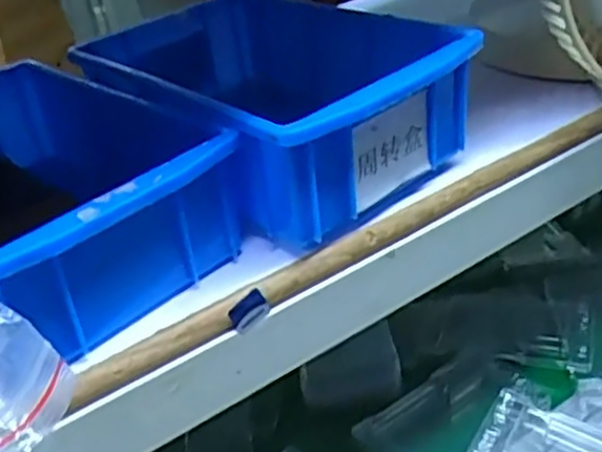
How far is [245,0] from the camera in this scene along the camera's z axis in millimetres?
470

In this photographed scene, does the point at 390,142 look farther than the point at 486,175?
No

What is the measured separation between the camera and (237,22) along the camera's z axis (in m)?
0.48

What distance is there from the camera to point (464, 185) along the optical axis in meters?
0.38

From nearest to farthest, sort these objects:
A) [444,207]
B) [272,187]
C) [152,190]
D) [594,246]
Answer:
[152,190] < [272,187] < [444,207] < [594,246]

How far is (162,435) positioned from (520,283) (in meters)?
0.42

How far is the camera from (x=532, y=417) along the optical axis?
503mm

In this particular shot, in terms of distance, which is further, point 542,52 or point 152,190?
point 542,52

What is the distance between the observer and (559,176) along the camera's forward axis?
420mm

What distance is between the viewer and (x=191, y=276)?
0.33m

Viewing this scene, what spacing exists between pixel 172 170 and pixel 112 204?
28mm

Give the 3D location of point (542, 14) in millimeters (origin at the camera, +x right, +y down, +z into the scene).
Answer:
(128, -113, 393)

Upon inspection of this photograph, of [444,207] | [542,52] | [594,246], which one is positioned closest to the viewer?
[444,207]

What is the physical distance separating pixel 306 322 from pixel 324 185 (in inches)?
2.78

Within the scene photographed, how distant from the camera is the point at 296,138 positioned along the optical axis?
29.1cm

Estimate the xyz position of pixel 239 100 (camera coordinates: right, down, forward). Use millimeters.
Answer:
(-42, -86, 499)

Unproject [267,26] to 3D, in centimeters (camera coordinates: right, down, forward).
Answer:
(-2.2, -12.8, 47.0)

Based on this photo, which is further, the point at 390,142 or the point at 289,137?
the point at 390,142

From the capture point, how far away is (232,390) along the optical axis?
13.24 inches

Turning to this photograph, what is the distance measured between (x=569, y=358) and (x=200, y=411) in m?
0.32

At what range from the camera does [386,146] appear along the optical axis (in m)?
0.34

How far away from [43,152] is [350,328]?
8.65 inches

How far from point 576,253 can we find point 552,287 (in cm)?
5.0
